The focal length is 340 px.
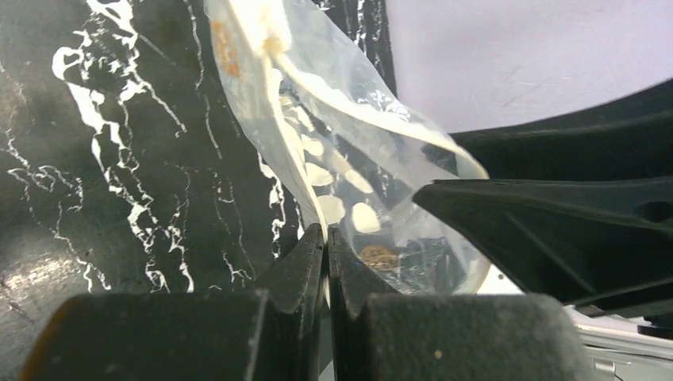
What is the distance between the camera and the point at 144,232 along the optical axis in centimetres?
24.0

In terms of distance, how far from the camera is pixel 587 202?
120 mm

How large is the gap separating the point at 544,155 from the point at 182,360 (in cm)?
17.0

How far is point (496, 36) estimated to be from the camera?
1.909ft

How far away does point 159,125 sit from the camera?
9.89 inches

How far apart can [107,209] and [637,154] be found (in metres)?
0.286

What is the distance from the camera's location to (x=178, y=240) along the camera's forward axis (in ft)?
0.861

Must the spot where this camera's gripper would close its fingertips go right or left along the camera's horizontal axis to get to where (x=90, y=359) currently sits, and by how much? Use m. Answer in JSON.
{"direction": "left", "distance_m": 0.019}

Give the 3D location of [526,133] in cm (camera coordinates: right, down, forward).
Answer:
(8.8, -2.7, 15.3)

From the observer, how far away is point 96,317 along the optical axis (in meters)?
0.032

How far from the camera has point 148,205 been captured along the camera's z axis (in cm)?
24.2

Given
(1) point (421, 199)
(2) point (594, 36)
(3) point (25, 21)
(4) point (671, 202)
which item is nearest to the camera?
(4) point (671, 202)

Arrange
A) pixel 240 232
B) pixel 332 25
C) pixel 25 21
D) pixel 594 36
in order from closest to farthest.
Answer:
pixel 25 21 → pixel 240 232 → pixel 332 25 → pixel 594 36

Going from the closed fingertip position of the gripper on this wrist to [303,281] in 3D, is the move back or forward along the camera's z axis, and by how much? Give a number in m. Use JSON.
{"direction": "back", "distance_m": 0.063}

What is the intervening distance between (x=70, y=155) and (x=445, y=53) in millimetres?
613

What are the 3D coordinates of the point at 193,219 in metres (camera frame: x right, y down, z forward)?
(-0.110, 0.020, 0.274)

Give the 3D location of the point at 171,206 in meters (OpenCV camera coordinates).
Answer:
(-0.120, 0.010, 0.258)

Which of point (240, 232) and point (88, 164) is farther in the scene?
point (240, 232)

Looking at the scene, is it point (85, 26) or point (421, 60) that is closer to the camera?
point (85, 26)

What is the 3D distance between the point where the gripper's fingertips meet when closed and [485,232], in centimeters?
7.0

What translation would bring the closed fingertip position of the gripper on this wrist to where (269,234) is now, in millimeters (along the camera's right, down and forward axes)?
(-59, 23, 196)

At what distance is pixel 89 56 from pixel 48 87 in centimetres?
3.3

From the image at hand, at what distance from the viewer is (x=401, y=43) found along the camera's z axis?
0.665m

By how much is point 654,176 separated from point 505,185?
67 millimetres

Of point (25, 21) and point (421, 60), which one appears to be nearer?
point (25, 21)

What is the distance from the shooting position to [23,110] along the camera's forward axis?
0.608ft

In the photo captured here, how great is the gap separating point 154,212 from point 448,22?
595 mm
